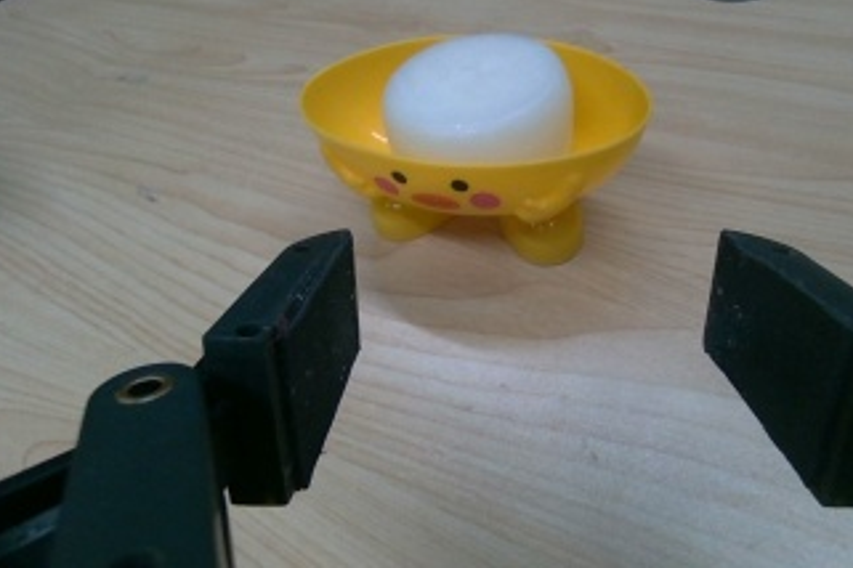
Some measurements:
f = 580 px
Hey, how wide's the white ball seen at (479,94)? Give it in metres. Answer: about 0.062 m
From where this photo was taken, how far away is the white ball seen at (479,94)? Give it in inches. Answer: about 7.2 in
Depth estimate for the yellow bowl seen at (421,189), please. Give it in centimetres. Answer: about 18.7 cm
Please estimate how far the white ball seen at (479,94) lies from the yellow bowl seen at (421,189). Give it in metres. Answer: about 0.036 m
